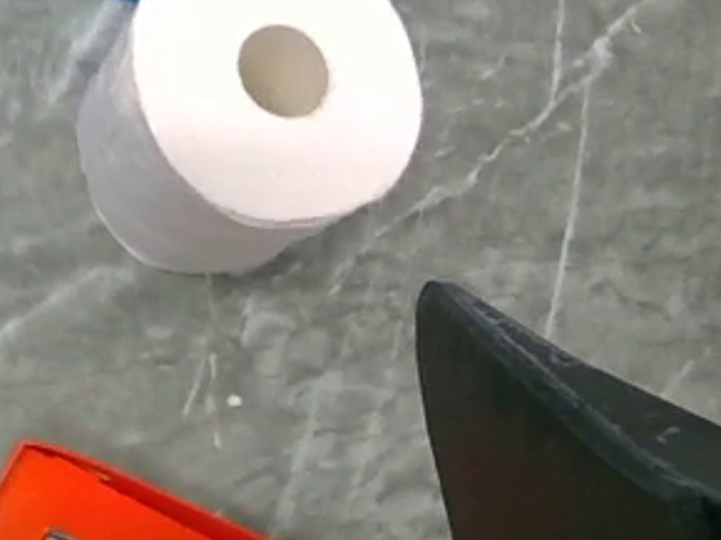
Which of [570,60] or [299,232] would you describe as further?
[570,60]

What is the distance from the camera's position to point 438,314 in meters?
0.14

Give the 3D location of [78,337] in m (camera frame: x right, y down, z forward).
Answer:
(-0.115, 0.028, 0.391)

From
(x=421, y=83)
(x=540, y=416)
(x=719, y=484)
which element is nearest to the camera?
(x=719, y=484)

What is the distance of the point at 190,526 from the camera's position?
383mm

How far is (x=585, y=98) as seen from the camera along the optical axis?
0.53 metres

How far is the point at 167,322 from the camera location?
409 millimetres

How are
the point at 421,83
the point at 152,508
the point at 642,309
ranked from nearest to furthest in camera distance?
the point at 152,508 < the point at 421,83 < the point at 642,309

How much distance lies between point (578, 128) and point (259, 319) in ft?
0.68

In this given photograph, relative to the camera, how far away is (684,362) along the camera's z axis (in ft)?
1.73

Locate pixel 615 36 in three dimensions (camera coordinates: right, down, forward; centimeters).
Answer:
(13.8, -12.9, 55.2)

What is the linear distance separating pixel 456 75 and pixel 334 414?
18.3 cm

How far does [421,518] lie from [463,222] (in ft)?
0.46

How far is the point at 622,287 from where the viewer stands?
1.705 ft

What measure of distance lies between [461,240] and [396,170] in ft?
0.44

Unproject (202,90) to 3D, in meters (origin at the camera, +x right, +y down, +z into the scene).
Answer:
(-0.054, -0.061, 0.326)

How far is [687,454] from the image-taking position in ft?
0.29

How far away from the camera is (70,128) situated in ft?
1.33

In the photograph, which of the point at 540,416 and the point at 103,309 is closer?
the point at 540,416

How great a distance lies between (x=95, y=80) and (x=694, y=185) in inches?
13.30

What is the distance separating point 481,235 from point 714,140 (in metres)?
0.17

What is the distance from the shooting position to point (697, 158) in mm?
560

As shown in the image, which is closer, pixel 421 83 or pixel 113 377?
pixel 113 377
